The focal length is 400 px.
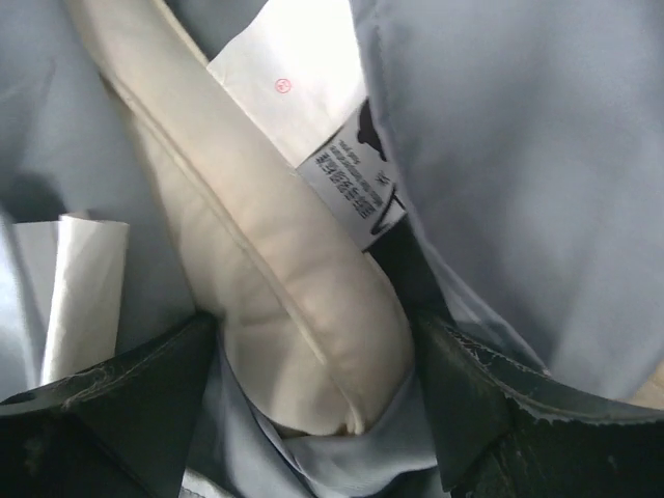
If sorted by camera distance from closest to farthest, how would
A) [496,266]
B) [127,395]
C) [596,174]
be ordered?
[127,395] < [596,174] < [496,266]

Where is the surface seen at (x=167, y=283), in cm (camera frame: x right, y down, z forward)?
(-5.4, 1.0, 12.8)

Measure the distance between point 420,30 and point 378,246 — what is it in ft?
0.229

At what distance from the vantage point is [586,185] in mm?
116

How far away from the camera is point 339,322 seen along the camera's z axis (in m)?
0.120

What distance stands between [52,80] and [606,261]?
0.177 meters

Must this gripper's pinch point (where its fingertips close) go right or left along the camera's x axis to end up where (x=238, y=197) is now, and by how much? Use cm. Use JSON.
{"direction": "left", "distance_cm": 2.2}

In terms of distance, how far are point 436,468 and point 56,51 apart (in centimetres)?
18.1

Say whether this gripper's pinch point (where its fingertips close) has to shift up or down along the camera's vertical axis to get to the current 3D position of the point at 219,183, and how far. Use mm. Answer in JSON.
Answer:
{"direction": "up", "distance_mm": 46}

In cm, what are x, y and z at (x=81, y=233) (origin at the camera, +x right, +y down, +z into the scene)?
(-7.0, -0.5, 10.9)

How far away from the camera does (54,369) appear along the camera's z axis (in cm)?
10.6

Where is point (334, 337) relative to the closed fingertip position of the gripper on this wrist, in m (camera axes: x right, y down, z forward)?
(0.007, 0.000, -0.029)

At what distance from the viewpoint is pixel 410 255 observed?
142 mm

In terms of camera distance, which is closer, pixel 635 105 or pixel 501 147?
pixel 635 105

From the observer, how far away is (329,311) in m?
0.120

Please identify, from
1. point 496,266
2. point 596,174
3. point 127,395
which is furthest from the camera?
point 496,266

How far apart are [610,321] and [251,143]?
0.422 ft

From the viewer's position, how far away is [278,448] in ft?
0.415

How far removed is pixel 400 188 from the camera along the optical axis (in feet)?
0.443

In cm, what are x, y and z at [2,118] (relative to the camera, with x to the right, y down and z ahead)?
(-10.0, -4.0, 12.0)

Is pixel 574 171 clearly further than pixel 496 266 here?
No

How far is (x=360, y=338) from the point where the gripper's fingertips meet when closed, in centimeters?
3.0

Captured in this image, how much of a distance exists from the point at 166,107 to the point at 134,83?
1.2cm

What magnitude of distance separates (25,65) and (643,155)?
7.05 inches

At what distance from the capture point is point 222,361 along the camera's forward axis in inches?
5.21

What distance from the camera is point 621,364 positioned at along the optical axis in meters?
0.131
